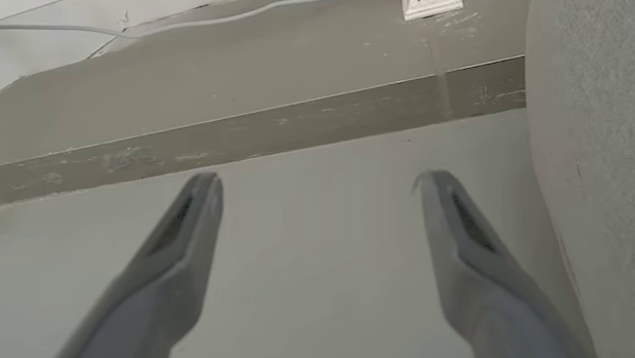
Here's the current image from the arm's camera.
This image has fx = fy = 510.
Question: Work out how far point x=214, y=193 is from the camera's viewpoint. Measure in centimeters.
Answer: Roughly 10.1 cm.

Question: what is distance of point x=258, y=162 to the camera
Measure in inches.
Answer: About 25.3 in from the camera.

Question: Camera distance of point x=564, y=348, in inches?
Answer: That's 2.8 in.

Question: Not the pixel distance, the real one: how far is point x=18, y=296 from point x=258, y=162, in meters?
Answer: Somewhere around 0.344 m.

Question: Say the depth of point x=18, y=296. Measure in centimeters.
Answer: That's 62.0 cm.

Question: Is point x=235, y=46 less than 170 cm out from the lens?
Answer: Yes.

